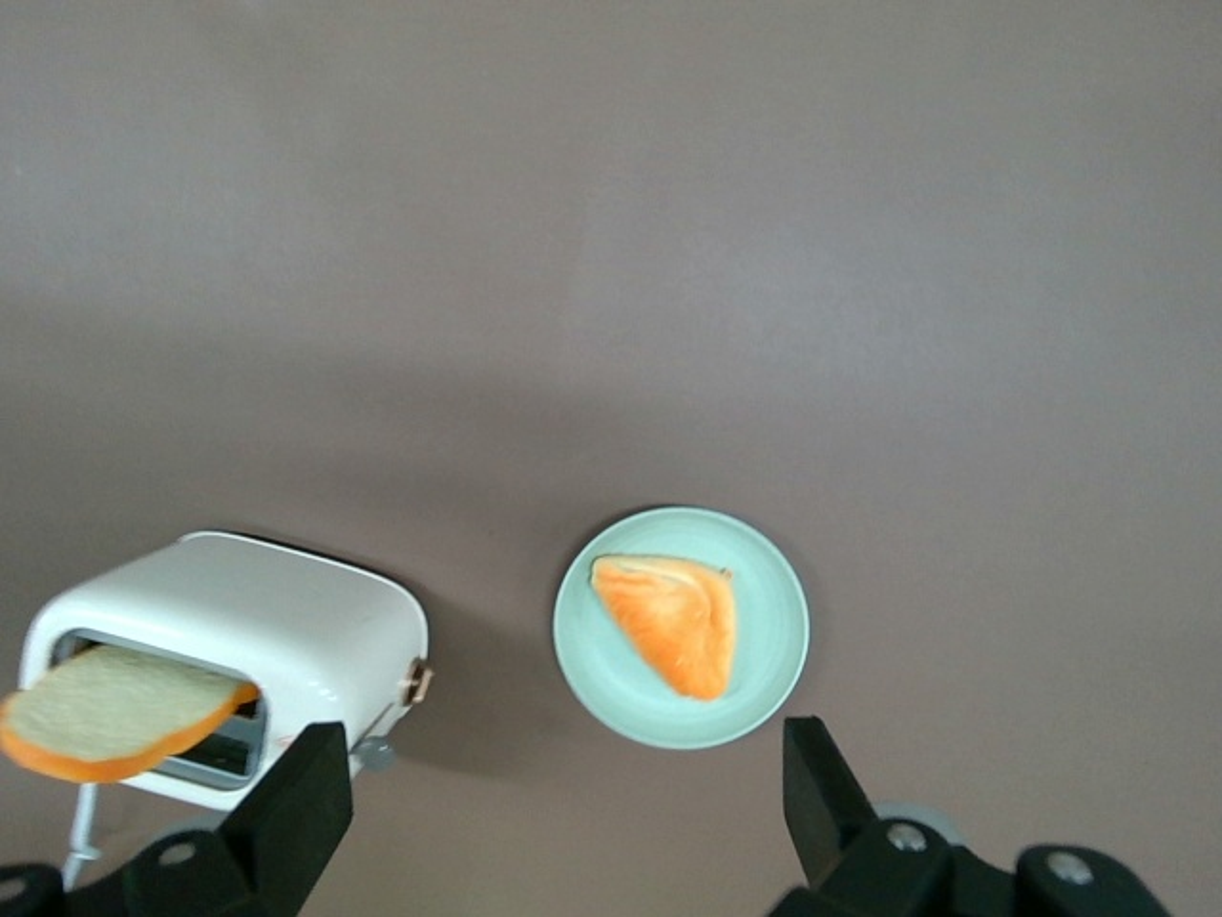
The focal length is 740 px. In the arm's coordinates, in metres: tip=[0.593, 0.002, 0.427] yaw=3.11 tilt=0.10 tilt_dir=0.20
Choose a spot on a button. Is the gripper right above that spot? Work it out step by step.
Button: pixel (377, 755)
Where the gripper would land: (661, 444)
Error right in the picture ~ -0.183 m
Error up in the picture ~ -0.187 m
Picture right, in the arm's axes = (cos(yaw), sin(yaw)) = (cos(3.11), sin(3.11)) = (-1.000, 0.032)
Picture up, in the arm's axes = (-sin(yaw), cos(yaw)) = (-0.032, -1.000)
Move = error right * picture right + error up * picture up = -0.183 * (-1.000, 0.032) + (-0.187) * (-0.032, -1.000) = (0.189, 0.181) m
Goal = tip + move = (0.593, 0.002) + (0.189, 0.181) = (0.782, 0.183) m
Length of the move = sqrt(0.189**2 + 0.181**2) = 0.262 m
Lined up (within 0.02 m)? 0.262 >= 0.02, so no
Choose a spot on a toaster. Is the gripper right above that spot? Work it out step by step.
Toaster: pixel (231, 652)
Where the gripper would land: (661, 444)
Error right in the picture ~ -0.267 m
Error up in the picture ~ -0.110 m
Picture right, in the arm's axes = (cos(yaw), sin(yaw)) = (cos(3.11), sin(3.11)) = (-1.000, 0.032)
Picture up, in the arm's axes = (-sin(yaw), cos(yaw)) = (-0.032, -1.000)
Move = error right * picture right + error up * picture up = -0.267 * (-1.000, 0.032) + (-0.110) * (-0.032, -1.000) = (0.271, 0.101) m
Goal = tip + move = (0.593, 0.002) + (0.271, 0.101) = (0.864, 0.103) m
Length of the move = sqrt(0.271**2 + 0.101**2) = 0.289 m
Lined up (within 0.02 m)? 0.289 >= 0.02, so no
